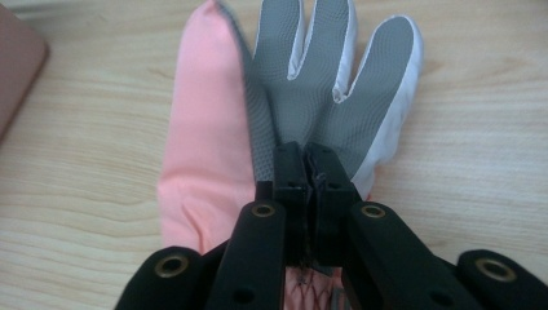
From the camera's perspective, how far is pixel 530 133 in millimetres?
128

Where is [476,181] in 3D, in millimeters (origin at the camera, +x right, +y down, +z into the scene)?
(92, 12, 126)

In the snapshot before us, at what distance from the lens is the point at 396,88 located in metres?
0.11

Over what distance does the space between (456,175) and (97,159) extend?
0.686ft

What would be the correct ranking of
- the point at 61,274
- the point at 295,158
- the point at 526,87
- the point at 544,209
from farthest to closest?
the point at 61,274
the point at 526,87
the point at 544,209
the point at 295,158

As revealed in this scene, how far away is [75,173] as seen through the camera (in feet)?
0.61

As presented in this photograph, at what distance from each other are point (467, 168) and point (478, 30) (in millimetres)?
83

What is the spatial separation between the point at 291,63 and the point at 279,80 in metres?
0.01

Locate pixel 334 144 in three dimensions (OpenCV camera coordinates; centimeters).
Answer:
(2.6, -0.5, 12.0)

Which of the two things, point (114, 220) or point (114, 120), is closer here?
point (114, 220)

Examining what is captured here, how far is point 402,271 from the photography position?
2.03 inches

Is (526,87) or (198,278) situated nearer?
(198,278)

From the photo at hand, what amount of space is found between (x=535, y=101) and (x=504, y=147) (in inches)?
1.14

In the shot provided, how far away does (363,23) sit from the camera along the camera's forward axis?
0.17 meters

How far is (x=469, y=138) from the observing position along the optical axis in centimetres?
13.3

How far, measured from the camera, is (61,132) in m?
0.20

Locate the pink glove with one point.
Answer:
[213,149]

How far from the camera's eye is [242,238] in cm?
6.2
